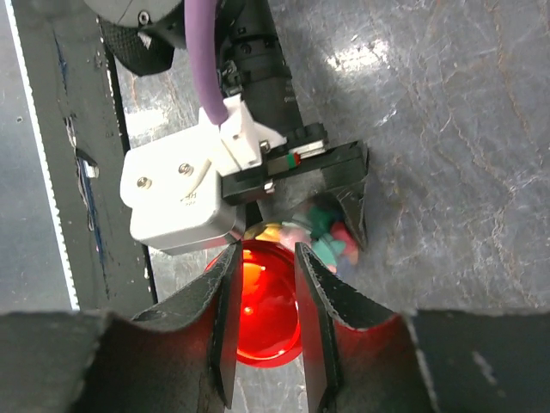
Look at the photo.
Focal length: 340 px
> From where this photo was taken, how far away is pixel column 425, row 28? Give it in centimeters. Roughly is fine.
23
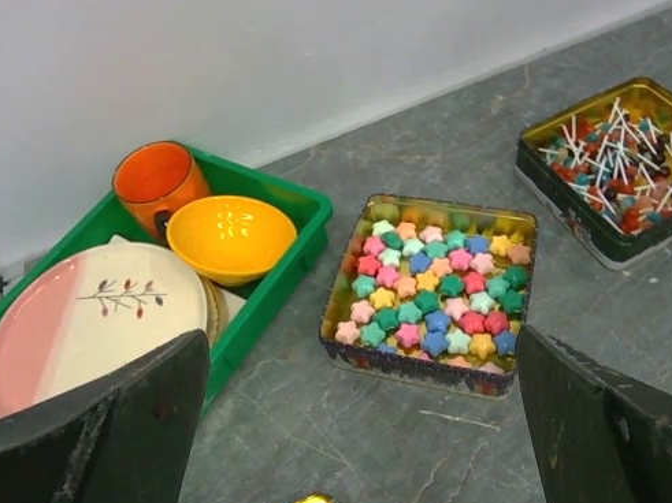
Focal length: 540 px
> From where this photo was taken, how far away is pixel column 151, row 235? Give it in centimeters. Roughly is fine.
63
